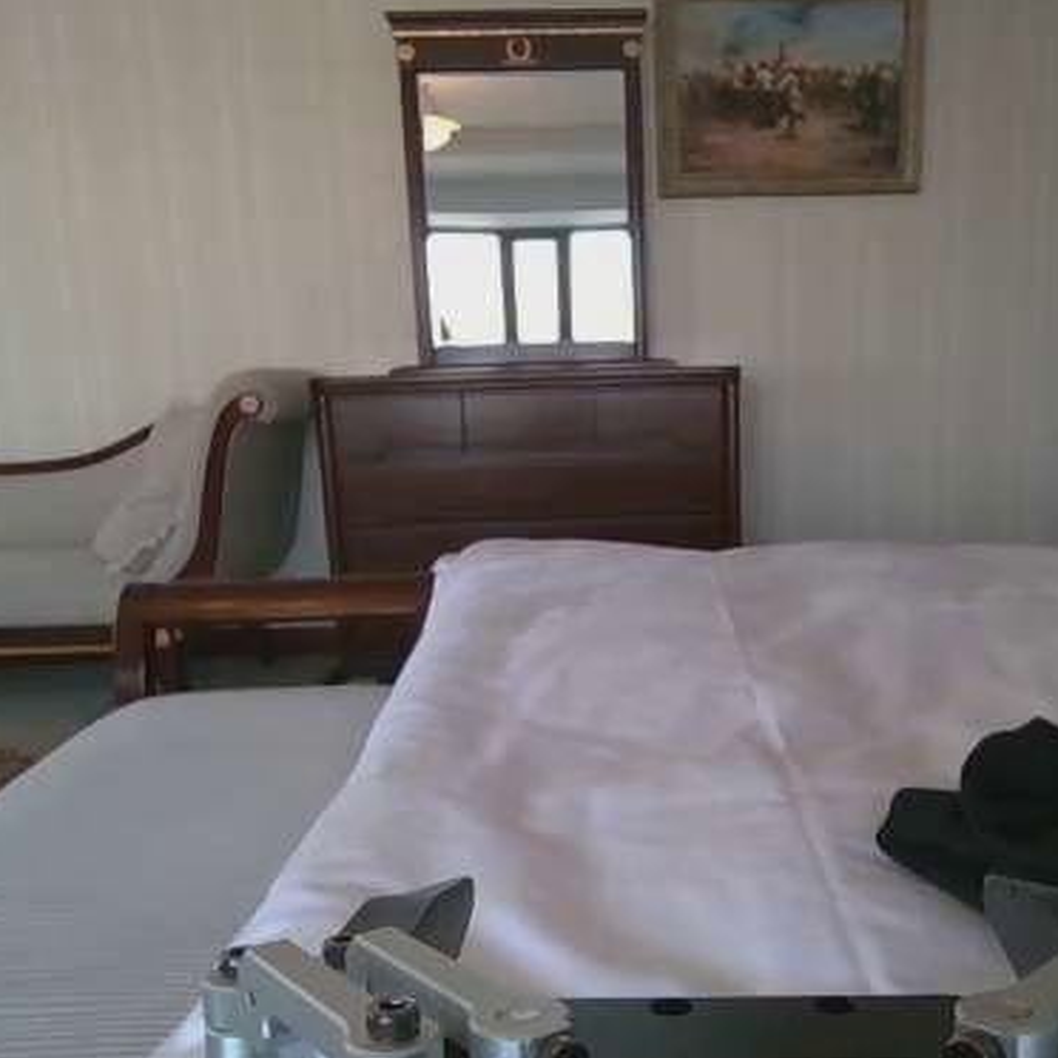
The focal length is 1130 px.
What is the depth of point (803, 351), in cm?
345.4
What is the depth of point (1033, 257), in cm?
343.4
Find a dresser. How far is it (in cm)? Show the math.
Position in the image: (442, 459)
Opposite edges: (322, 477), (736, 446)
Size in pixels = sqrt((736 - 322)^2 + (477 - 446)^2) = 415 px
Actual size: about 110.5 cm
Depth = focal length * actual size / size in pixels = 1130 * 110.5 / 415 = 300.9 cm
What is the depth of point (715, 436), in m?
3.030
